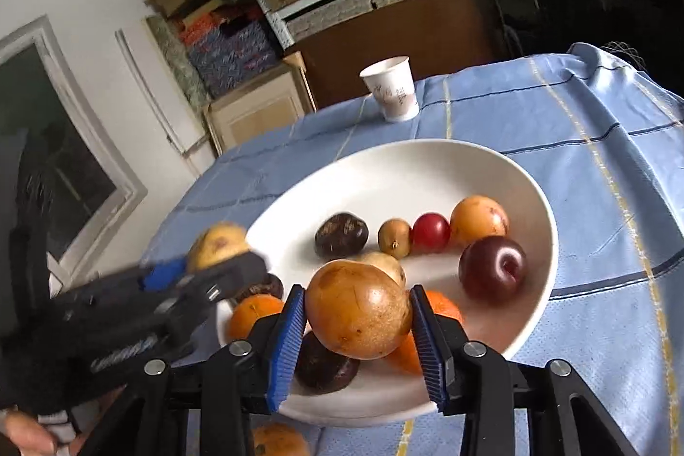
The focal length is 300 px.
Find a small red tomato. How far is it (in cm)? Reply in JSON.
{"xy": [430, 233], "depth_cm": 19.7}
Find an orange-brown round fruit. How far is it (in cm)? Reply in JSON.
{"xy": [359, 309], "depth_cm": 10.2}
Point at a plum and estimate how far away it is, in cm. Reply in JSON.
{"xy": [492, 269], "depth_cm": 14.1}
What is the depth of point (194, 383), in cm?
6.2
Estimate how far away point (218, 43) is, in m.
1.256
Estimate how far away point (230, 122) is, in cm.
138.3
